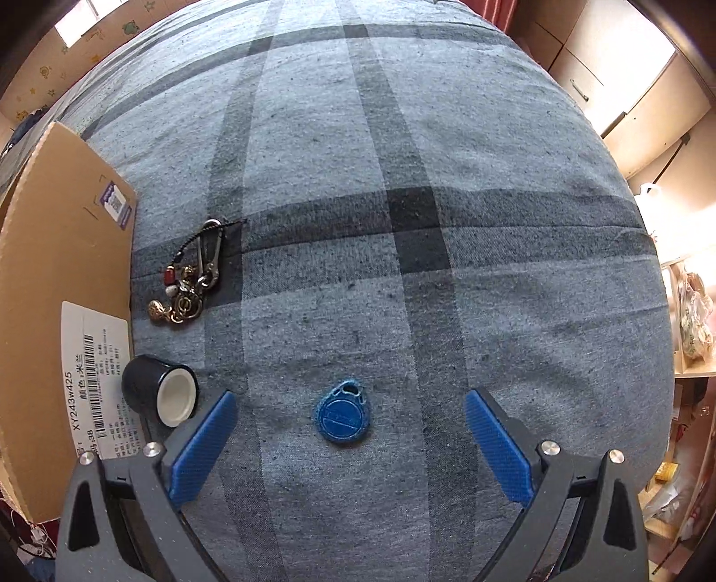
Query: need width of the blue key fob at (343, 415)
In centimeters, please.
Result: 2.8 centimeters
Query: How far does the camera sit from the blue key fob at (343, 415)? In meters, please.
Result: 0.130 meters
